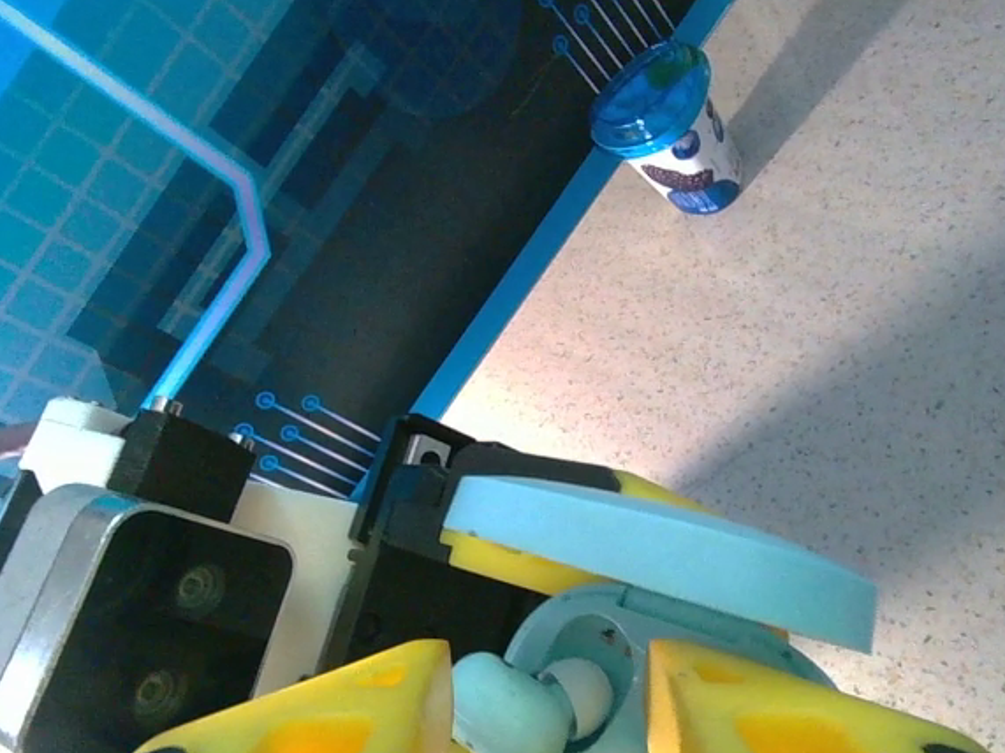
Working up from the photo's lower edge, would the earbud located at (518,720) be met later than the blue-lidded cup located at (653,118)?

no

Would the blue-lidded cup located at (653,118) take up less of the picture if it were relocated to the earbud located at (518,720)'s position?

no

